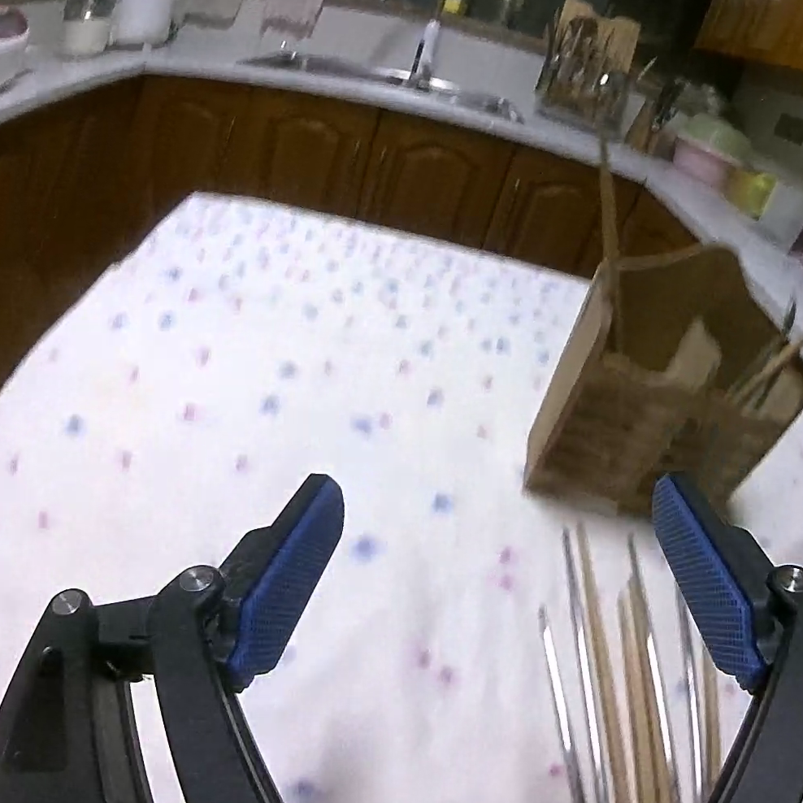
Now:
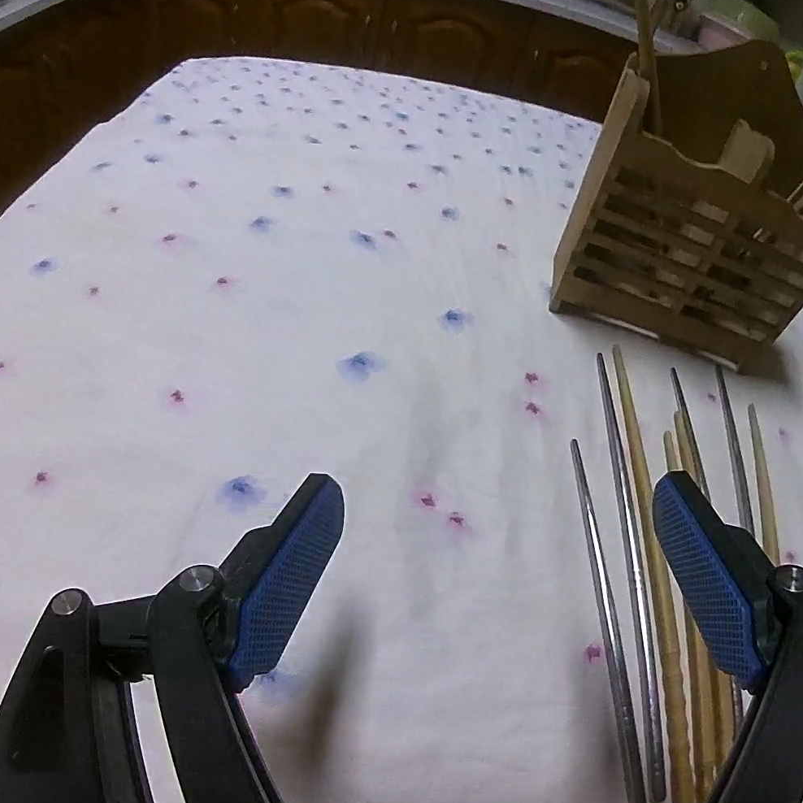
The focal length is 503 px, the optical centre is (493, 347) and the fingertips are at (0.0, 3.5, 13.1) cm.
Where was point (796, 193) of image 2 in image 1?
[741, 381]
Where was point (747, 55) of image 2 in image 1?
[701, 263]
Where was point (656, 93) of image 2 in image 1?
[618, 314]
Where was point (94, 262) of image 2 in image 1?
[118, 429]
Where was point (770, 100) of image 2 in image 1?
[724, 295]
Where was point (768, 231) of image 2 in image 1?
[713, 425]
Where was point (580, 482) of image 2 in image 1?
[545, 641]
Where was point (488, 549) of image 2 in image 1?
[469, 694]
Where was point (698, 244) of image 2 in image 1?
[652, 438]
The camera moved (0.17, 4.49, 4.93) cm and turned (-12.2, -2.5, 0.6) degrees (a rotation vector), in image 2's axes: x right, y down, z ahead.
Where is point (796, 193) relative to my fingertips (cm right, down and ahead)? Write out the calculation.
Match in image 1: (741, 381)
Lens distortion: too large to triangulate
Depth by eye ≈ 25.8 cm
Right of the camera ≈ 18.6 cm
Down from the camera ≈ -9.5 cm
From the fingertips = (right, down, depth) - fingertips = (18.6, -9.5, 25.8) - (0.0, 3.5, 13.1) = (18.6, -13.0, 12.7) cm
Would the fingertips close on that exact spot? no
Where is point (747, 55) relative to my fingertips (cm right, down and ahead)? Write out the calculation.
Match in image 1: (701, 263)
Lens distortion: too large to triangulate
Depth by eye ≈ 22.0 cm
Right of the camera ≈ 14.2 cm
Down from the camera ≈ -16.4 cm
From the fingertips = (right, down, depth) - fingertips = (14.2, -16.4, 22.0) - (0.0, 3.5, 13.1) = (14.2, -19.9, 8.9) cm
Would the fingertips close on that exact spot? no
